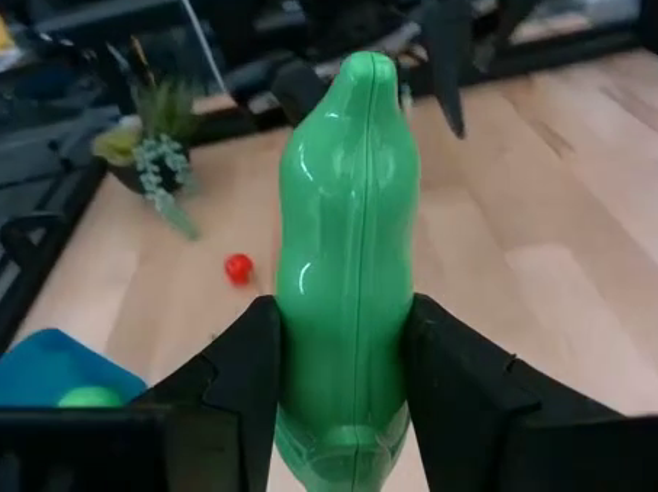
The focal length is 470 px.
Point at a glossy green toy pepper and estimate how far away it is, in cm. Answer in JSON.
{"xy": [349, 163], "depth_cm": 8.8}
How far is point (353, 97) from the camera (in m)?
0.09
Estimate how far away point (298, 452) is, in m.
0.10
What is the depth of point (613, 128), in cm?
45.7
